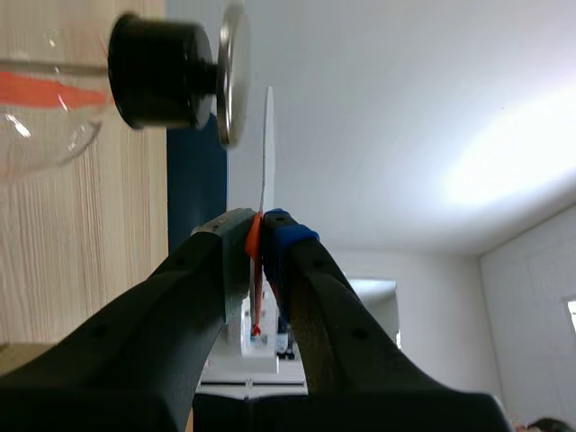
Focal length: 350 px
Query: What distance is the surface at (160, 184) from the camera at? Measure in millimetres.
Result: 487 mm
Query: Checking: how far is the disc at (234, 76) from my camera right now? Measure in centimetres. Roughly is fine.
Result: 11 cm
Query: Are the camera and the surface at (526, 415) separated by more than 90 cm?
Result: yep
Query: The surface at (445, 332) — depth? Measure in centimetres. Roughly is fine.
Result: 260 cm
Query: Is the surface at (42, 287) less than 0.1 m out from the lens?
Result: nope
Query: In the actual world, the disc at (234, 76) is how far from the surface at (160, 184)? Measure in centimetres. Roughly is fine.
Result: 41 cm
